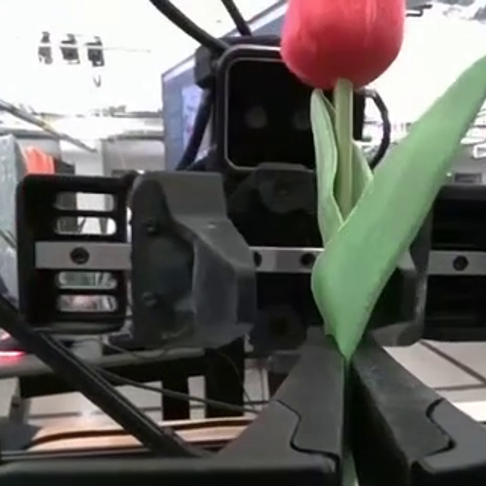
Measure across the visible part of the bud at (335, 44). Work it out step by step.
Actual span ~ 3.0 cm
Edge pixels: (280, 44), (401, 44)
Span in the image = 401 - 280 = 121 px
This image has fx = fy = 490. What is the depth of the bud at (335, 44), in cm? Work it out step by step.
Distance = focal length * actual span / span in the image = 490 * 3.0 / 121 = 12.1 cm
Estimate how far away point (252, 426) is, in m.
0.066
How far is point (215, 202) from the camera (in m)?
0.158
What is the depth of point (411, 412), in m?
0.069
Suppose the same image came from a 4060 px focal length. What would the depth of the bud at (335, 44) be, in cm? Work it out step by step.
Distance = focal length * actual span / span in the image = 4060 * 3.0 / 121 = 100.7 cm
